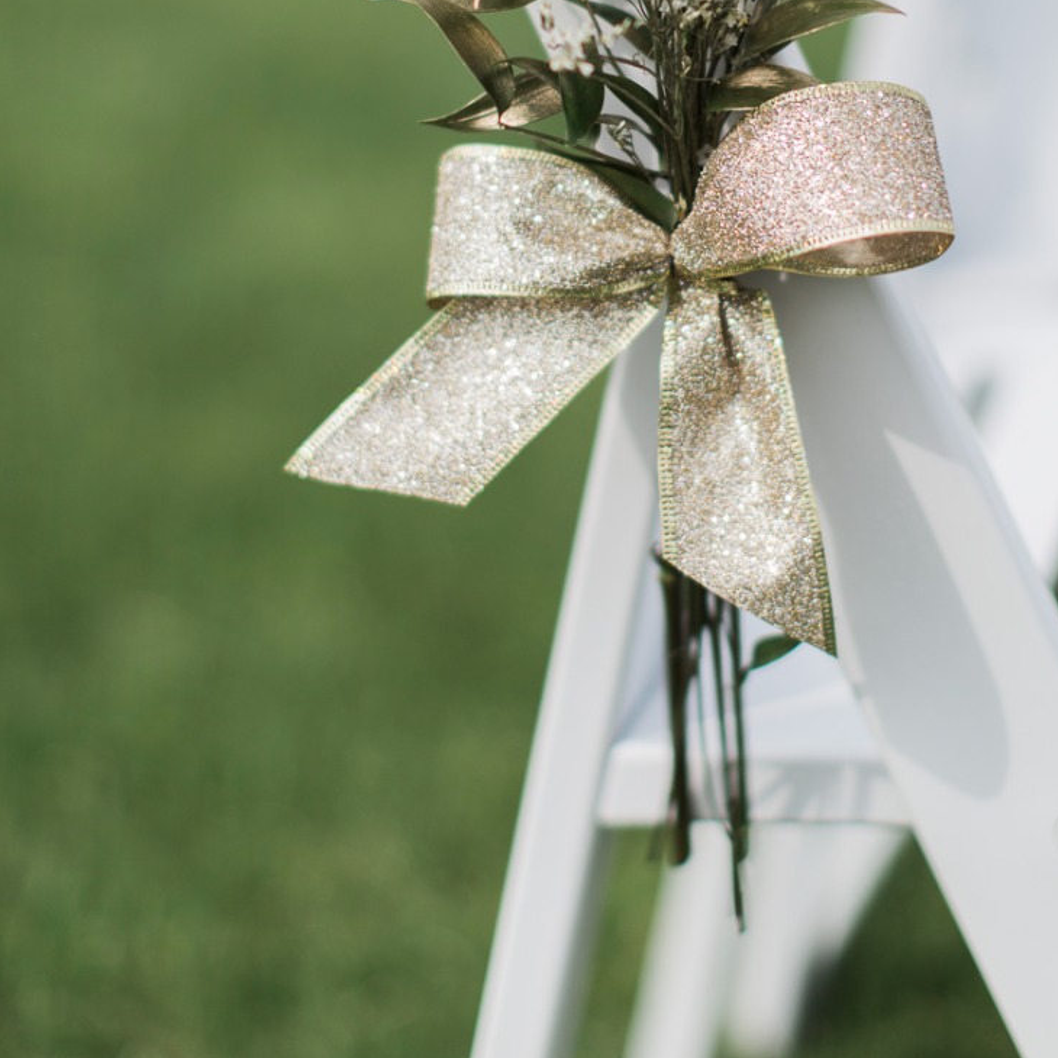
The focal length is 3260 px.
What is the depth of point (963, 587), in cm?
75.3
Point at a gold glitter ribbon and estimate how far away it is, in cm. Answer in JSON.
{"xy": [596, 299], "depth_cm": 74.9}
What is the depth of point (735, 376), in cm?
73.4
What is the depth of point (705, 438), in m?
0.73
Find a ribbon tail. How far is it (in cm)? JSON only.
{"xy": [470, 390], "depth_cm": 75.8}
